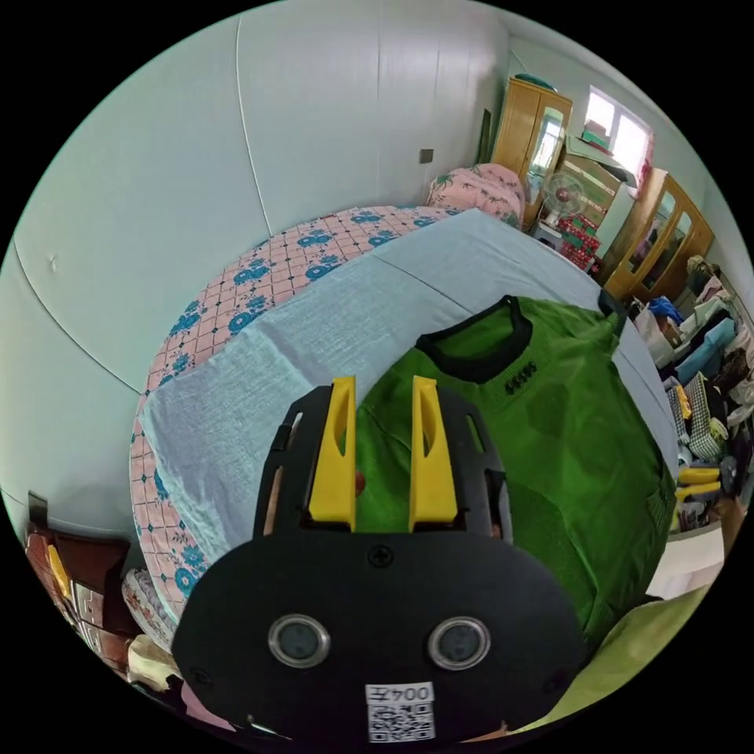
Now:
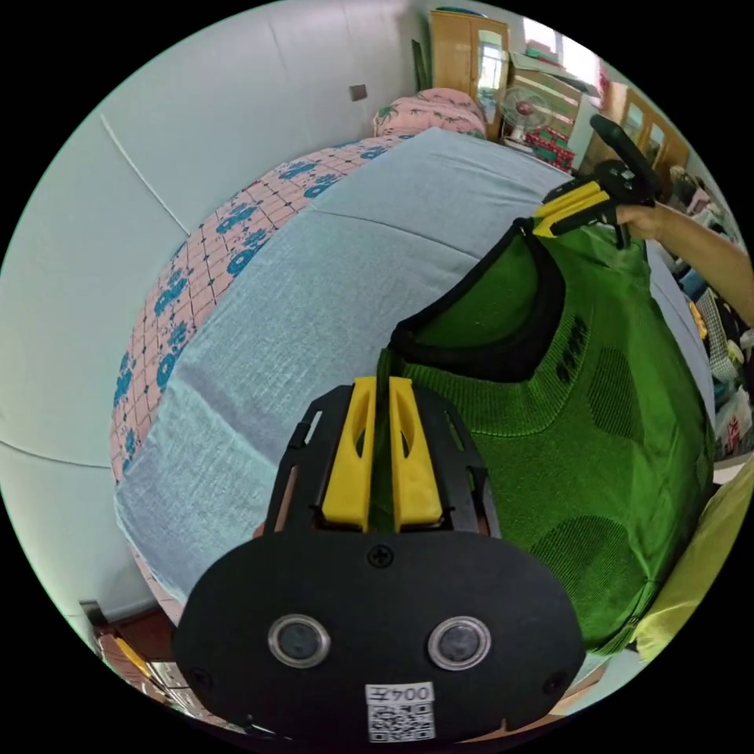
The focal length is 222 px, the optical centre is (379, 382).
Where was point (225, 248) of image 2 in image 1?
[305, 258]
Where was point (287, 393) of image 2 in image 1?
[335, 355]
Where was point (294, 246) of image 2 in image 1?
[358, 275]
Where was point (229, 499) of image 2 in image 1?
[270, 410]
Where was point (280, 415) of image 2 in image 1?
[328, 366]
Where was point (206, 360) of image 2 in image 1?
[281, 324]
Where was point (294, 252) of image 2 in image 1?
[357, 279]
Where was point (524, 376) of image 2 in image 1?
[481, 381]
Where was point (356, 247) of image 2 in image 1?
[398, 289]
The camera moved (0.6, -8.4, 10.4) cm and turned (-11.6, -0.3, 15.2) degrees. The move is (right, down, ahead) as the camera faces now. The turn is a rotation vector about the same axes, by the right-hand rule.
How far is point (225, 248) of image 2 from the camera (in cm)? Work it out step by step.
Match in image 1: (305, 258)
Lens distortion: too large to triangulate
Depth ≈ 24.7 cm
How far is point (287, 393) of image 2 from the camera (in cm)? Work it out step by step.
Match in image 1: (335, 355)
Lens distortion: small
With the camera's turn undone = (335, 355) rotated by (11.6, 0.3, -15.2) degrees = (323, 321)
Shift in y = 321 − 393 = -72 px
Pixels from centre = 321 − 382 = -61 px
Depth = (focal length × move down − pixels from centre × move ahead) ÷ shift = (222 × (-8.4) − (-61) × 10.4) ÷ (-72) = (-1864.8 − (-634.4)) ÷ (-72) = -1230.4 ÷ (-72) = 17.1 cm
